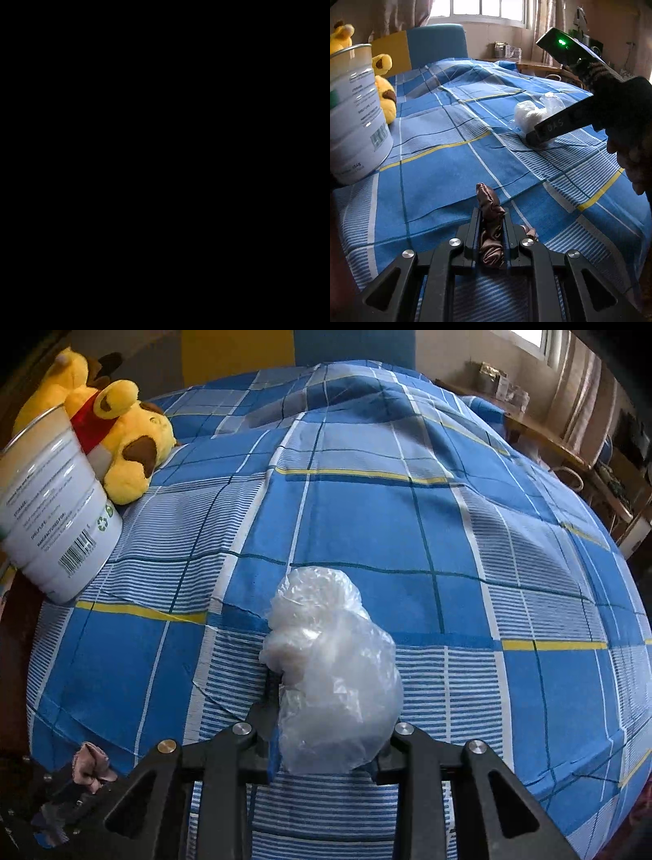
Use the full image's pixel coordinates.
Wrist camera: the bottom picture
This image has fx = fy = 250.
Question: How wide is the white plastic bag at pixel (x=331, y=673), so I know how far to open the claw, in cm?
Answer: ~4.2 cm

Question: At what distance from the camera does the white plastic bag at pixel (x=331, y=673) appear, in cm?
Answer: ~8.0 cm

